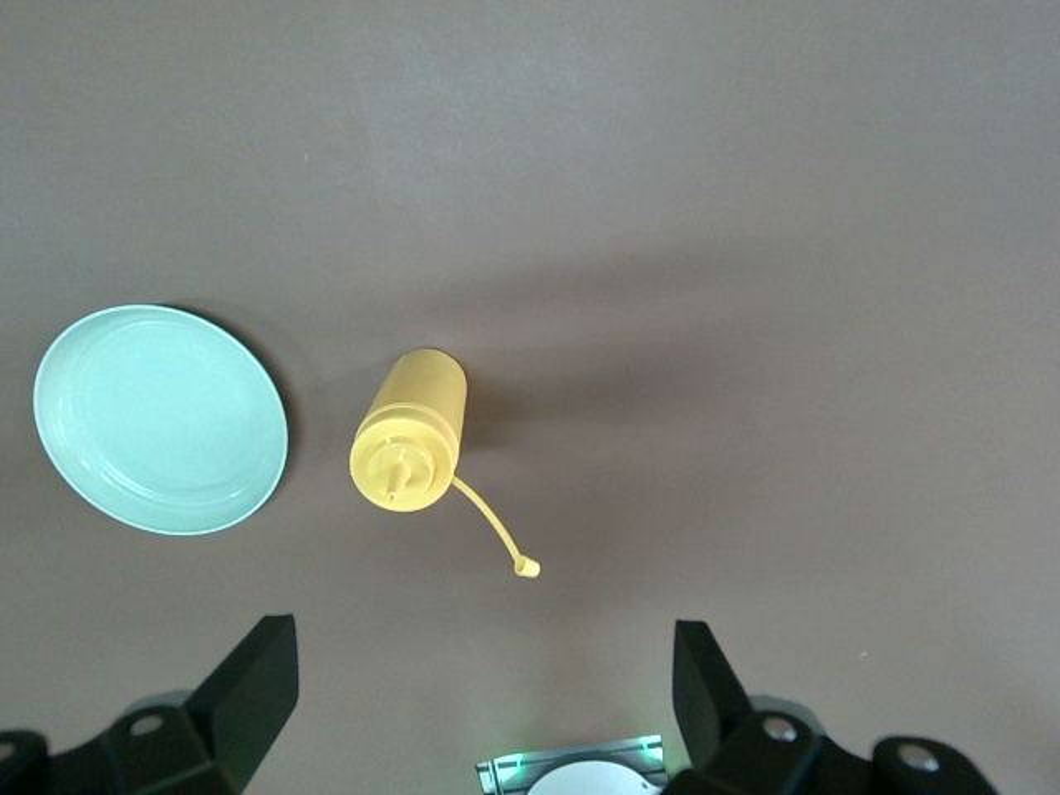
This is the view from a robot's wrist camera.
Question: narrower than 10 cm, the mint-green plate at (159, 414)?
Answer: No.

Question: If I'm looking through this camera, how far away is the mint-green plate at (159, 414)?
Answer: 52.9 cm.

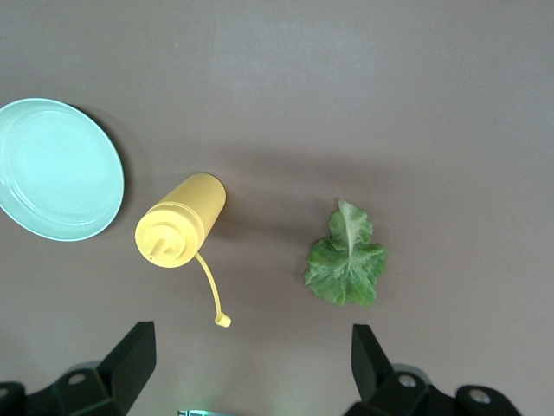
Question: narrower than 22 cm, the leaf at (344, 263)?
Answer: Yes.

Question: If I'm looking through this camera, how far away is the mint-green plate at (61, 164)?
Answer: 47.0 cm.

